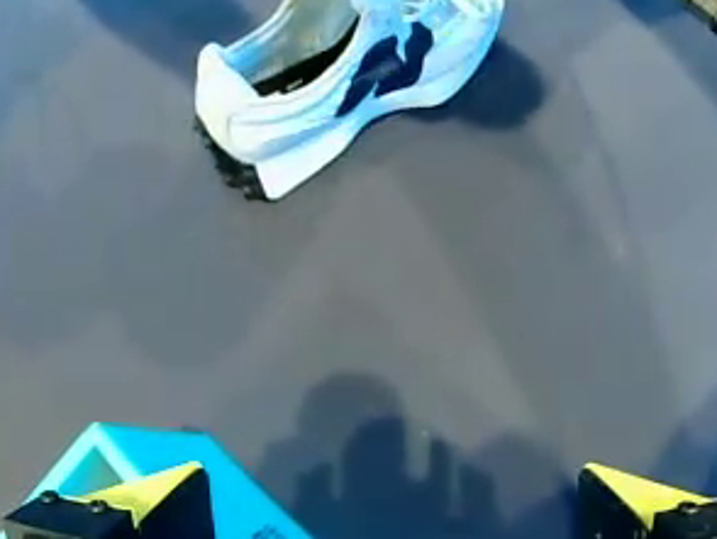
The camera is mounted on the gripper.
**What depth does the camera see the spot at <3, 315> at?**
0.370 m

**Has the spot at <567, 335> got more than 0.1 m of space between it and the camera? True or false?**
True

**Find the depth of the spot at <588, 452>.**
0.316 m

**Give me the direct distance from the spot at <245, 206> to the spot at <588, 452>.**
0.311 m

**what's the real distance the spot at <30, 301> to the spot at <647, 128>**
0.558 m

**Need depth of the spot at <245, 206> from the camera.**
0.389 m

